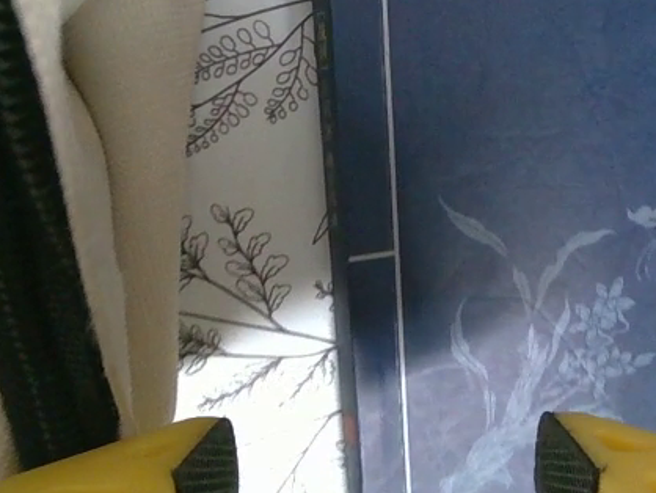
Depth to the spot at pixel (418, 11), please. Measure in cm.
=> Close to 9.9 centimetres.
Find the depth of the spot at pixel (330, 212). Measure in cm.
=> Its depth is about 10.9 centimetres.
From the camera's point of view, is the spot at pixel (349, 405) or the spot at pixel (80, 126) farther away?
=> Farther: the spot at pixel (349, 405)
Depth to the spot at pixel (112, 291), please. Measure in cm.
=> 9.4 centimetres, roughly.
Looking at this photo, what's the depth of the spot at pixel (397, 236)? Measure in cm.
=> Its depth is about 10.7 centimetres.
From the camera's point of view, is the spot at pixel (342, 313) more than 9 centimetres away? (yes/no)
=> Yes.
